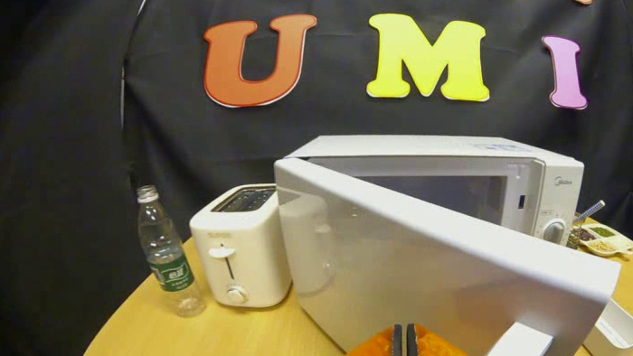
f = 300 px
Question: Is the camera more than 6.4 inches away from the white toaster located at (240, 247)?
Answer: yes

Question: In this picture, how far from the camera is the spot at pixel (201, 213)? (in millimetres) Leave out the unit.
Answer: 405

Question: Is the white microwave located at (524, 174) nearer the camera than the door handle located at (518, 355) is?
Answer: no

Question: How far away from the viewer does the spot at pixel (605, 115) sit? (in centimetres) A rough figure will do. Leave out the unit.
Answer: 56

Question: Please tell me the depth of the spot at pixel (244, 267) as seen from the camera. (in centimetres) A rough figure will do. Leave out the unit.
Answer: 37

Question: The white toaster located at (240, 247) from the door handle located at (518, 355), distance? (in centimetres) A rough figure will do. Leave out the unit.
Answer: 34

